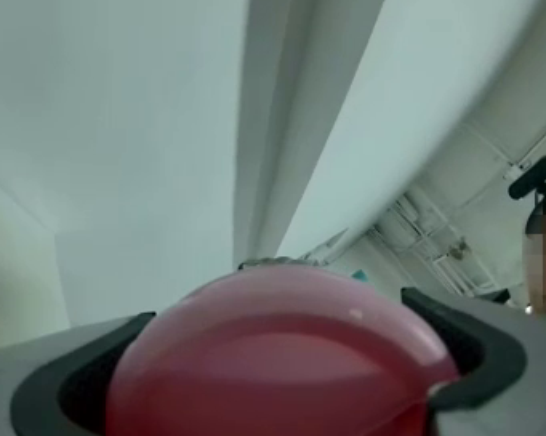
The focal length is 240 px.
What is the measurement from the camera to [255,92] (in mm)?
537

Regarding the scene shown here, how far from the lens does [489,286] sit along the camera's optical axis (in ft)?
6.258

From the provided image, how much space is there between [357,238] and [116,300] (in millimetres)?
2524

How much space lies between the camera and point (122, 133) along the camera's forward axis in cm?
43.0

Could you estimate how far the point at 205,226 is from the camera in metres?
0.960

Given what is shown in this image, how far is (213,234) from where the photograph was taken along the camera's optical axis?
106.1 centimetres

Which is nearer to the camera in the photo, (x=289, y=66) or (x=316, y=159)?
(x=289, y=66)

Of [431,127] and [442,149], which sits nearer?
[431,127]

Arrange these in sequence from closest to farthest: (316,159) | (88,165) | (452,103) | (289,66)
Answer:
(88,165), (289,66), (316,159), (452,103)

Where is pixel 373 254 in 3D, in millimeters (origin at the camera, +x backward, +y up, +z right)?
(-2839, -460, 1217)

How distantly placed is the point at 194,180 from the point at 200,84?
1.007 feet

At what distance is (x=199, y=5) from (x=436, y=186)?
2329mm

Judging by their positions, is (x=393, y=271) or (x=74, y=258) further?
(x=393, y=271)

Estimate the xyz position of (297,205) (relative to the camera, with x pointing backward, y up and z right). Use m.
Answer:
(-0.833, 0.040, 0.083)

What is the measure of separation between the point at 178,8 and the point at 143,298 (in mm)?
1356

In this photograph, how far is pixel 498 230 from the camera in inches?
66.02

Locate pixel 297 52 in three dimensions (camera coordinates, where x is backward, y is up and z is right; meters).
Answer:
(-0.488, 0.390, 0.057)

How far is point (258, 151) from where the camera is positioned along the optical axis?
74.1cm

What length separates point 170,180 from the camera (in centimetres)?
62.7

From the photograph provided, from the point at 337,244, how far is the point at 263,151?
162.3cm

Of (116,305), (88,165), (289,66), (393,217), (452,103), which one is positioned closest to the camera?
(88,165)

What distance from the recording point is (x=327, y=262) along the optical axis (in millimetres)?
2692

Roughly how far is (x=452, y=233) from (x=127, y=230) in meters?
2.492
